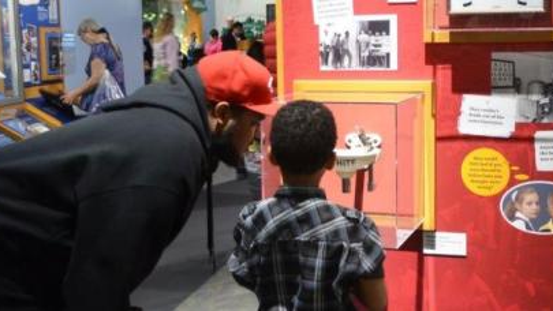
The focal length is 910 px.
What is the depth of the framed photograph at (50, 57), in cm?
625.8
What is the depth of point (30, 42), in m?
5.980
